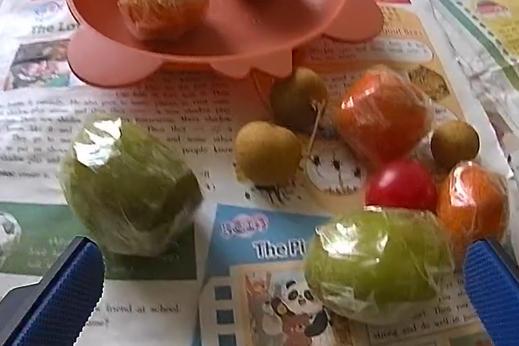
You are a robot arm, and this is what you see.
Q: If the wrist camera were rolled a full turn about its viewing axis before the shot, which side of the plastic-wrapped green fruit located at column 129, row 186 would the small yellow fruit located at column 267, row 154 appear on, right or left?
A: right
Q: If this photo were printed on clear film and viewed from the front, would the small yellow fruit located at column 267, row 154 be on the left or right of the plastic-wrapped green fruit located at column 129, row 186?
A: right
